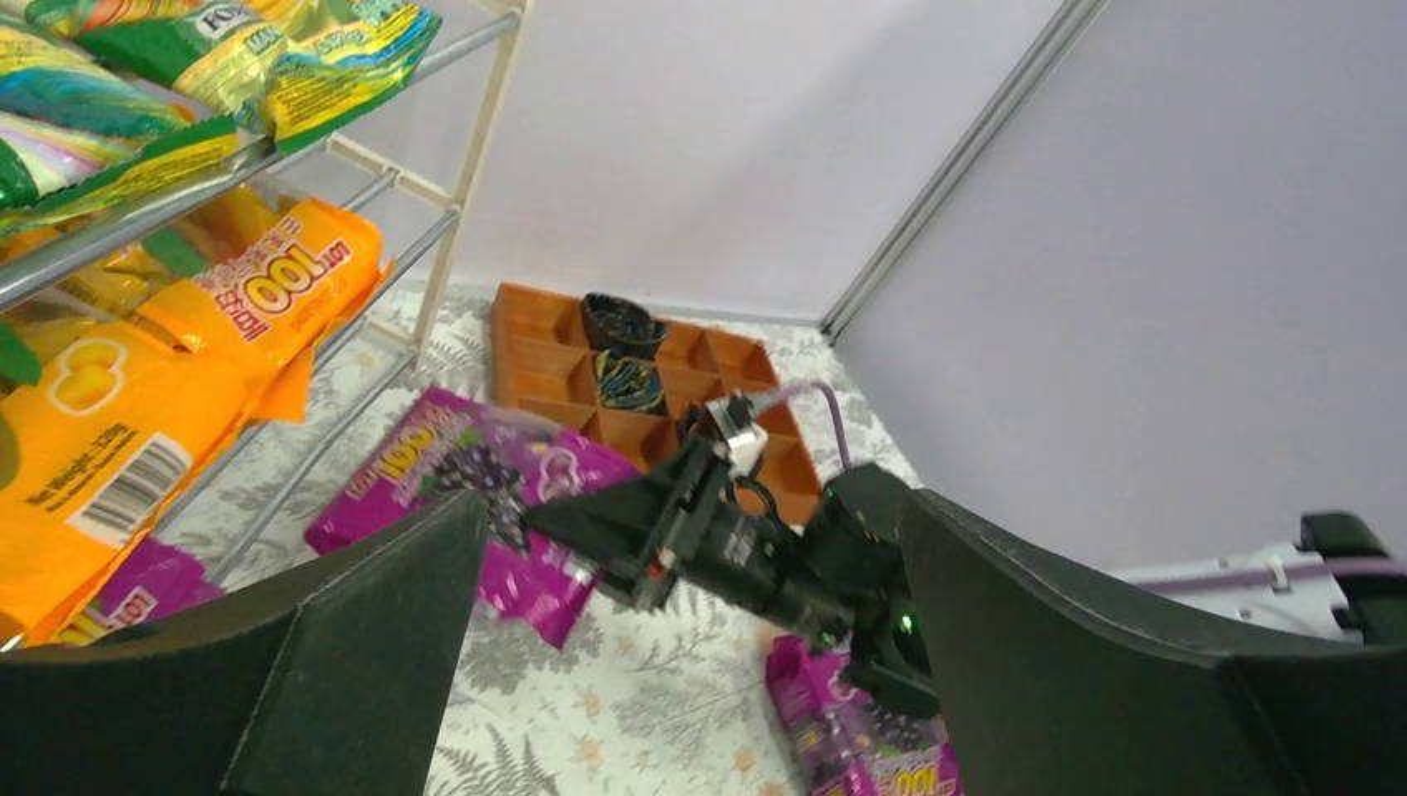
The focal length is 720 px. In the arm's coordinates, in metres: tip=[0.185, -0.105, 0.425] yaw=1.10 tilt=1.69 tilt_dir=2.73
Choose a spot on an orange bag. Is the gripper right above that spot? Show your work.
Orange bag: at (115, 430)
Spot straight below the gripper: below the image
Error right in the image ≈ -0.171 m
Error up in the image ≈ 0.100 m
Image right, in the arm's axes = (cos(yaw), sin(yaw)) = (cos(1.10), sin(1.10)) = (0.454, 0.891)
Image up, in the arm's axes = (-sin(yaw), cos(yaw)) = (-0.891, 0.454)
Move = error right · image right + error up · image up = -0.171 · (0.454, 0.891) + 0.100 · (-0.891, 0.454) = (-0.167, -0.107) m
Target = tip + move = (0.185, -0.105) + (-0.167, -0.107) = (0.018, -0.212) m
Distance to move = √((-0.167)² + (-0.107)²) = 0.198 m
Lined up (within 0.02 m)? 0.198 ≥ 0.02, so no
